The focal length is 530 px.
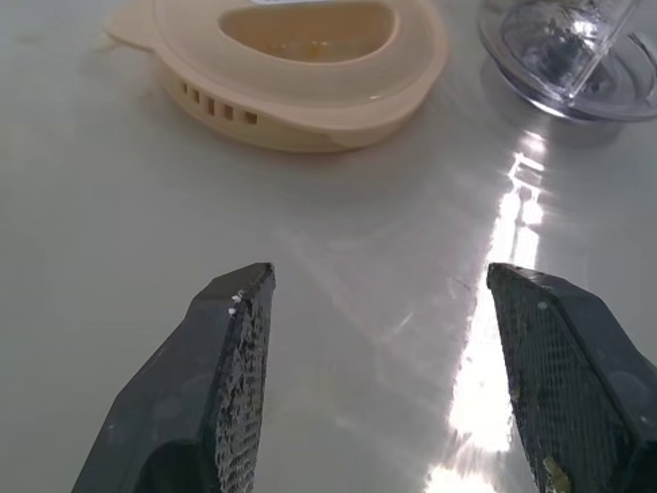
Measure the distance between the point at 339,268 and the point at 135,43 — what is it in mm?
113

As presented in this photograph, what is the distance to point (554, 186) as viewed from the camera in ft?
0.727

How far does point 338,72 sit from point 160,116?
7.0 cm

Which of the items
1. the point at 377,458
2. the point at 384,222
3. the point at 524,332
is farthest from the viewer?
the point at 384,222

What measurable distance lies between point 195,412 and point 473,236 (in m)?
0.154

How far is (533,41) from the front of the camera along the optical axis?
9.23 inches

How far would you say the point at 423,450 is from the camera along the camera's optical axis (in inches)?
5.81

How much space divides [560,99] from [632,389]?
0.623 feet

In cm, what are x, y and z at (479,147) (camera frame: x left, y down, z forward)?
(-6.5, -4.3, 22.9)

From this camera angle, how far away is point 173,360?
68 mm

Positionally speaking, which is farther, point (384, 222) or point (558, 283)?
point (384, 222)

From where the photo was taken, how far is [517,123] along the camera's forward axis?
0.243 meters

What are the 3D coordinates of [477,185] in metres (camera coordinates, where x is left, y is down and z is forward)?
(-0.060, -0.025, 0.214)

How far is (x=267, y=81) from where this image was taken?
192 mm

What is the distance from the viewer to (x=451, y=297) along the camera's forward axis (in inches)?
7.07

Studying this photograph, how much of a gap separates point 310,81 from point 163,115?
5.8 centimetres

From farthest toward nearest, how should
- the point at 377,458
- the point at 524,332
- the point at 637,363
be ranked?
the point at 377,458 > the point at 524,332 > the point at 637,363

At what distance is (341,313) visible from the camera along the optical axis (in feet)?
0.554

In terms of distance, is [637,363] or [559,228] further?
[559,228]

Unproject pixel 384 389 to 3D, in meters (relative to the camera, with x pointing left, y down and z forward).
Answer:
(-0.016, 0.042, 0.157)

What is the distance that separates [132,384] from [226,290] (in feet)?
0.072

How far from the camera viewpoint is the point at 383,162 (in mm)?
211

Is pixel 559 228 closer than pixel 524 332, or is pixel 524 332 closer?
pixel 524 332
